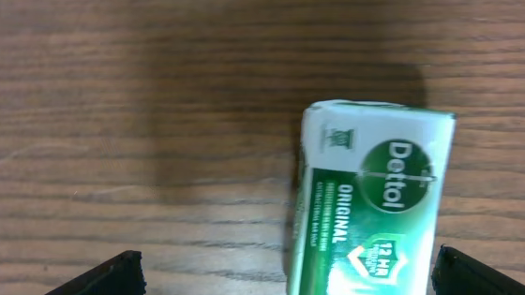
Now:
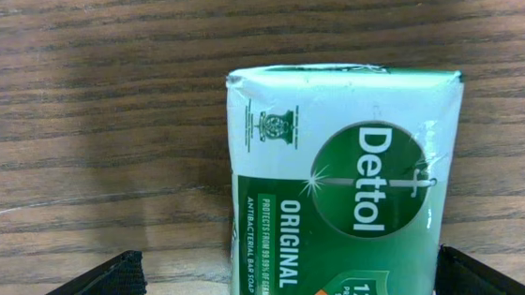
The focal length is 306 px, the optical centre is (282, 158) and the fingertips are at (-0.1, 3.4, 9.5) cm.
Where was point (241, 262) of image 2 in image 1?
[308, 225]
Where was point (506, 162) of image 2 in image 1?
[482, 174]
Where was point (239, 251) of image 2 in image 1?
[308, 217]
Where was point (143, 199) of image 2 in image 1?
[228, 184]
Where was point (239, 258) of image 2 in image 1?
[307, 222]
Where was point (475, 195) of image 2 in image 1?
[461, 196]
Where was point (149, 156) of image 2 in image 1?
[235, 155]
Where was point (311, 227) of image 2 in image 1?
[357, 203]
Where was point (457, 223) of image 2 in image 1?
[448, 215]
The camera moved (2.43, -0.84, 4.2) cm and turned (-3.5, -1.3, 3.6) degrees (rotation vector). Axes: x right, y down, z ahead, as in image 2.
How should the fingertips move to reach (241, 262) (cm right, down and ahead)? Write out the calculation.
Match in image 1: (308, 225)
Lens distortion: small
With the camera's turn undone = (308, 225) rotated by (3.5, 1.3, -3.6) degrees = (318, 204)
Shift in x = 318 - 241 = 77 px
Pixels from centre = 318 - 282 = 36 px
Depth = (focal length · move right - pixels from centre · move ahead) / shift = (306 · 2.43 - 36 · 4.2) / 77 = (743.58 - 151.2) / 77 = 592.38 / 77 = 7.7 cm
Right of the camera = (x - centre x) · depth / focal length = (241 - 282) · 7.7 / 306 = -1.0 cm
Down from the camera = (y - centre y) · depth / focal length = (262 - 158) · 7.7 / 306 = 2.6 cm
From the fingertips = (right, down, depth) - fingertips = (-1.0, 2.6, 7.7) - (-0.1, 3.4, 9.5) = (-0.9, -0.8, -1.8) cm
Between the fingers? maybe
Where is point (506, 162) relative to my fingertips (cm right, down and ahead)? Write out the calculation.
Match in image 1: (482, 174)
Lens distortion: small
With the camera's turn undone = (482, 174) rotated by (3.5, 1.3, -3.6) degrees = (492, 142)
Shift in y = 142 - 162 = -20 px
Pixels from centre = 142 - 158 = -16 px
Depth = (focal length · move down - pixels from centre · move ahead) / shift = (306 · (-0.84) - (-16) · 4.2) / (-20) = (-257.04 - (-67.2)) / (-20) = -189.84 / (-20) = 9.5 cm
Right of the camera = (x - centre x) · depth / focal length = (506 - 282) · 9.5 / 306 = 7.0 cm
Down from the camera = (y - centre y) · depth / focal length = (162 - 158) · 9.5 / 306 = 0.1 cm
From the fingertips = (right, down, depth) - fingertips = (7.0, 0.1, 9.5) - (-0.1, 3.4, 9.5) = (7.1, -3.3, 0.0) cm
Between the fingers? no
